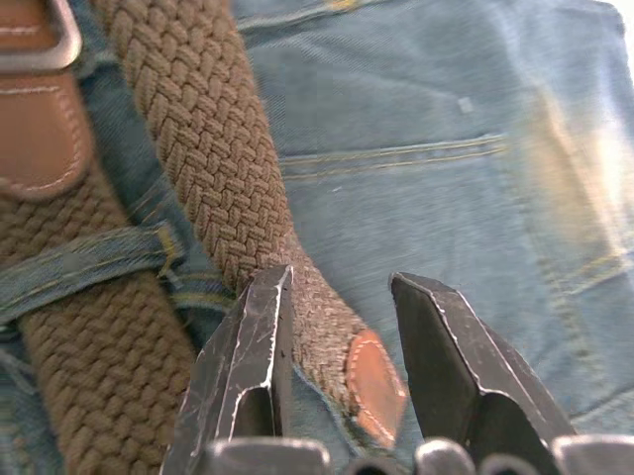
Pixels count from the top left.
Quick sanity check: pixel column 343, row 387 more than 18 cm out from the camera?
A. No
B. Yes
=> A. No
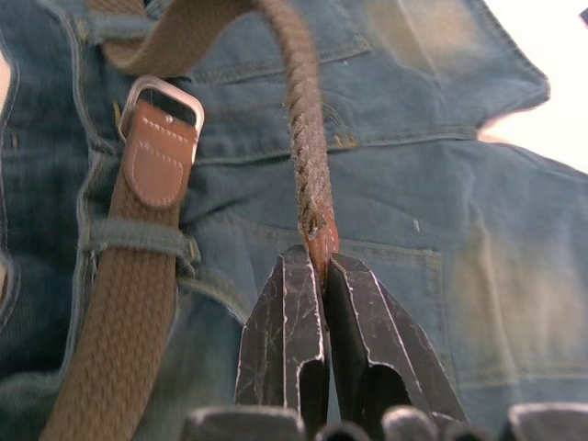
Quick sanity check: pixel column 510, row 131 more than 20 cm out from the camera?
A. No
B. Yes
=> B. Yes
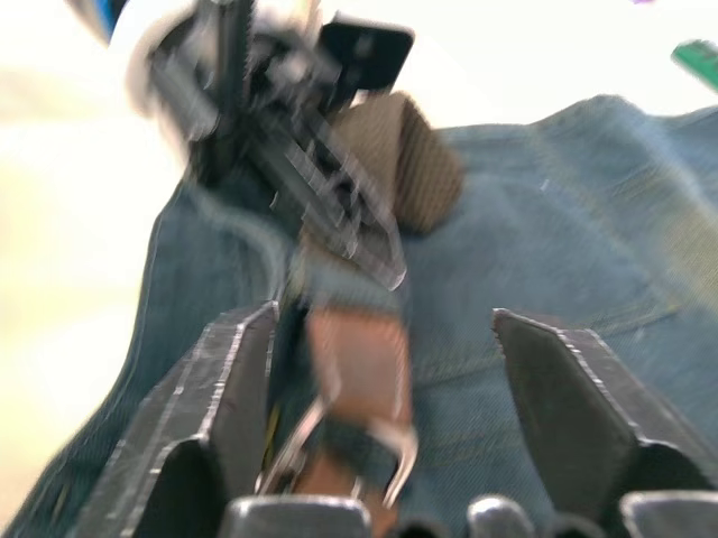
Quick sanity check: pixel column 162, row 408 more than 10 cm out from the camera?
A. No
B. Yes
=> A. No
